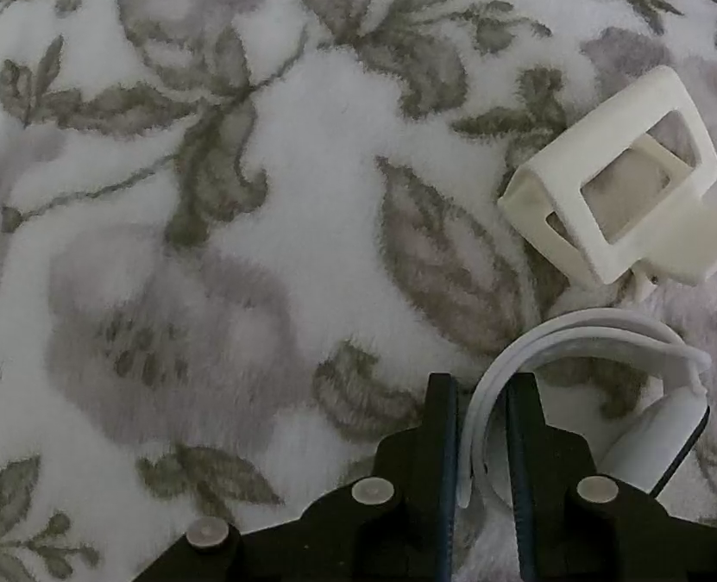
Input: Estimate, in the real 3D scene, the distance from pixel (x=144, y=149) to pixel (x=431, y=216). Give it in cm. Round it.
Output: Roughly 8 cm.
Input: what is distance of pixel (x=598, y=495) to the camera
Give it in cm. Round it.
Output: Roughly 7 cm.
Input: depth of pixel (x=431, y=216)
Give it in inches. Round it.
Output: Roughly 5 in.
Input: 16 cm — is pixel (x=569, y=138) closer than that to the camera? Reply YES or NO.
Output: YES.
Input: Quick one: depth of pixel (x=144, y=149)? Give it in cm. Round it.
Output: Roughly 13 cm.
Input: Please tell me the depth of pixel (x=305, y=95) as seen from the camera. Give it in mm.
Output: Roughly 135 mm.
